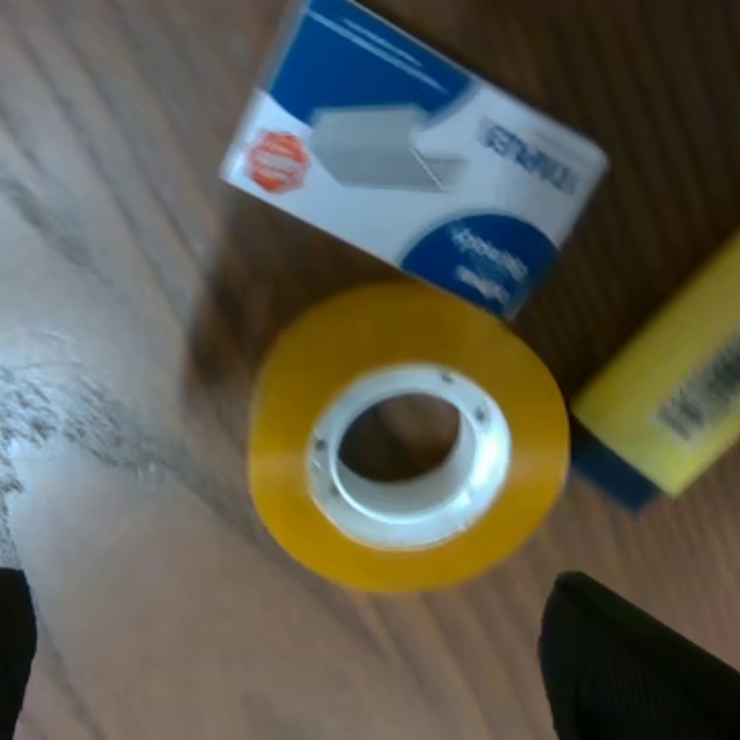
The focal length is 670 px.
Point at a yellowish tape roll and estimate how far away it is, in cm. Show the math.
Pixel: (408, 535)
Edge pixels: (251, 437), (568, 437)
Apparent size = 568 - 251 = 317 px
True size ≈ 5.3 cm
Distance = focal length · true size / apparent size = 670 · 5.3 / 317 = 11.2 cm
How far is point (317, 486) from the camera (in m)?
0.12
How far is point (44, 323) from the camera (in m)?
0.12
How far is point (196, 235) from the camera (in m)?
0.12
